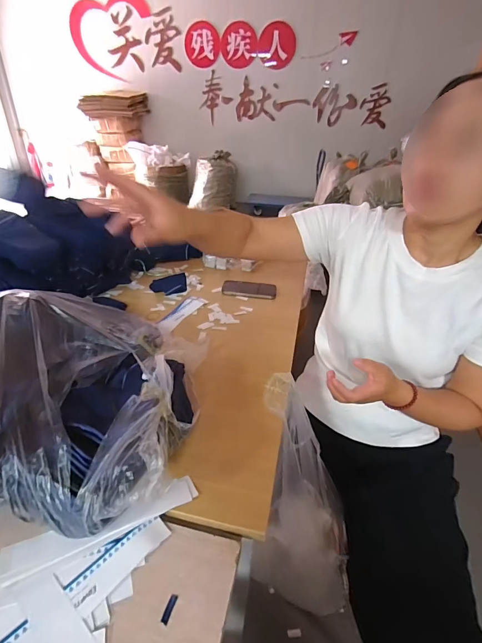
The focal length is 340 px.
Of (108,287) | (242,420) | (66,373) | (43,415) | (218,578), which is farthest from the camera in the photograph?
(108,287)

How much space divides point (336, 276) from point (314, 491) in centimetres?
43.1

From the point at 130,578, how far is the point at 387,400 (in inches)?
17.52

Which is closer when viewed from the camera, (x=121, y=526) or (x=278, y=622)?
(x=121, y=526)

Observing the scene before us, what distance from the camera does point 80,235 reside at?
0.785 meters

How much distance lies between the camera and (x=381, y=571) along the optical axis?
655 millimetres

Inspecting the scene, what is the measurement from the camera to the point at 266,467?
49.6 cm

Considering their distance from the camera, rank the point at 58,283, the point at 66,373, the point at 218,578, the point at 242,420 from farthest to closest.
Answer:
the point at 58,283, the point at 242,420, the point at 66,373, the point at 218,578

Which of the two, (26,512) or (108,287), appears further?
(108,287)

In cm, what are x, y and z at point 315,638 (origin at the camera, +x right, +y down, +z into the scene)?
(20.7, 88.0, 93.8)

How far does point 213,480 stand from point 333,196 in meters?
2.216

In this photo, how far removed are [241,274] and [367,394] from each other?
2.045 ft

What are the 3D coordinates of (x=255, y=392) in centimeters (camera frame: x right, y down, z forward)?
(2.6, 13.2, 62.4)

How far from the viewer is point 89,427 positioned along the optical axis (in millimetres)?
458

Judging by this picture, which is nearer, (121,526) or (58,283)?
(121,526)

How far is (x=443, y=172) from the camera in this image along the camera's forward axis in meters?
0.507

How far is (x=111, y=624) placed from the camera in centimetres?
34.6

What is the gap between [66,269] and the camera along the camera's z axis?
78.2 centimetres

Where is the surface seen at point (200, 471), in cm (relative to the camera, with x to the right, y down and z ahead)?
(-5.8, 21.6, 48.8)

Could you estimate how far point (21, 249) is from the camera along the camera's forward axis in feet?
2.338

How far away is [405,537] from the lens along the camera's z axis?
0.651m

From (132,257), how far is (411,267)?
30.27 inches

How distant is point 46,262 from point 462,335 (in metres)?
0.840
